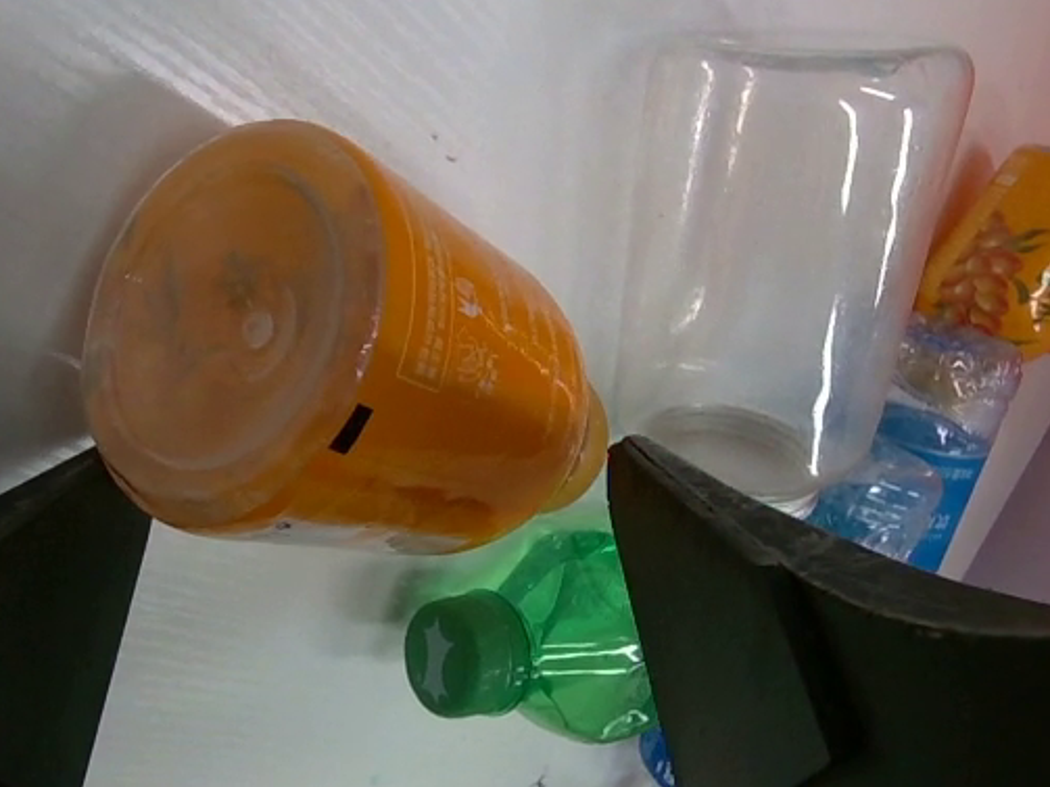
Q: In pixel coordinates where y counts downward from the top row, which of the green plastic bottle @ [543, 646] or the orange bottle @ [320, 364] has the smaller y value?
(1) the green plastic bottle
(2) the orange bottle
A: 2
Q: First claim: the orange bottle @ [320, 364] is not nearer the camera than the green plastic bottle @ [543, 646]. Second claim: the green plastic bottle @ [543, 646] is not nearer the camera than the orange bottle @ [320, 364]. Which is accurate, the second claim or the first claim?
(1) the second claim
(2) the first claim
A: 1
Q: If the orange bottle @ [320, 364] were slid straight up to the top edge of the photo, would it still be in the right half?
(1) no
(2) yes
A: 1
Q: If a tool sweeps the orange bottle @ [320, 364] leftward in the camera image, does the orange bottle @ [320, 364] get closer to the green plastic bottle @ [543, 646]?
(1) no
(2) yes
A: 1
Q: To make 'the green plastic bottle @ [543, 646] is ___ the camera than the orange bottle @ [320, 364]' false, which would you put in the blank, closer to or farther from?
(1) farther from
(2) closer to
A: 2
